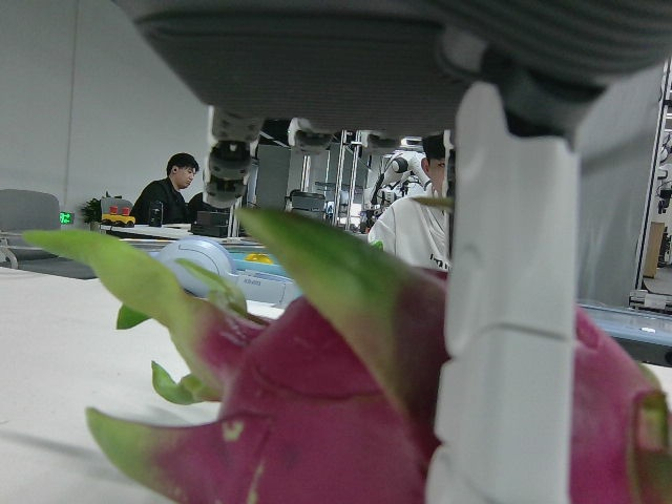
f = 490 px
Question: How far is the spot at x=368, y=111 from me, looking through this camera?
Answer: 3.7 inches.

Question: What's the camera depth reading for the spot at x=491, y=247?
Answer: 2.5 inches.

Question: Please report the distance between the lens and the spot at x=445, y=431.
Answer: 2.6 inches.

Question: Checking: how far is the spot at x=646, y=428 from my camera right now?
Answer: 3.5 inches.

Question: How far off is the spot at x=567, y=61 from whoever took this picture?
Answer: 2.4 inches.

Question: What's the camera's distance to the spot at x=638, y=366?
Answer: 3.8 inches.

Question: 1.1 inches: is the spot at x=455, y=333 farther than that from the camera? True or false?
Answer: True.

